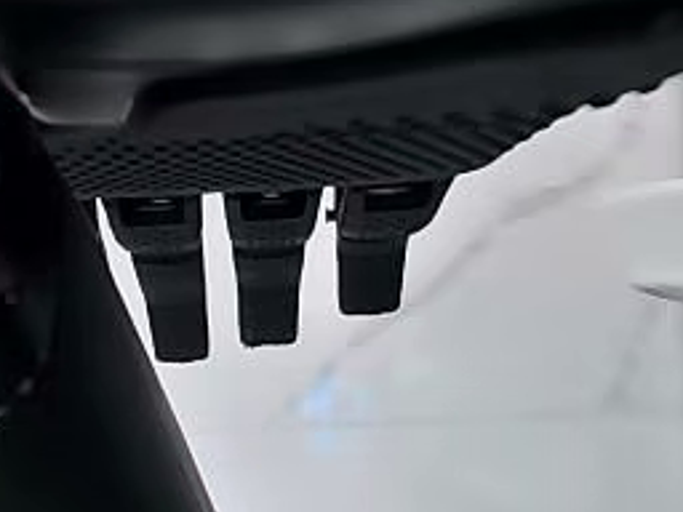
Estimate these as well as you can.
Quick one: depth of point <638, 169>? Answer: 0.626 m.
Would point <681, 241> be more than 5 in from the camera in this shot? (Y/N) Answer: Y
